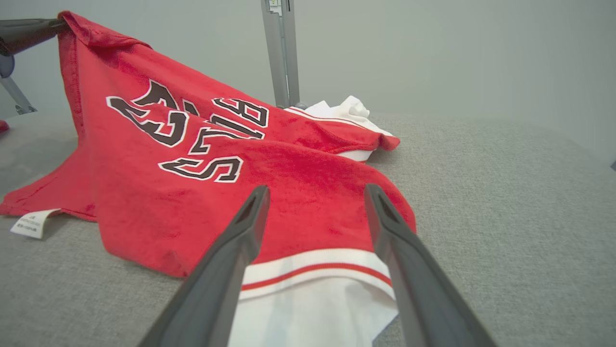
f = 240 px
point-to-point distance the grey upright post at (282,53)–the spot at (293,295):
461 millimetres
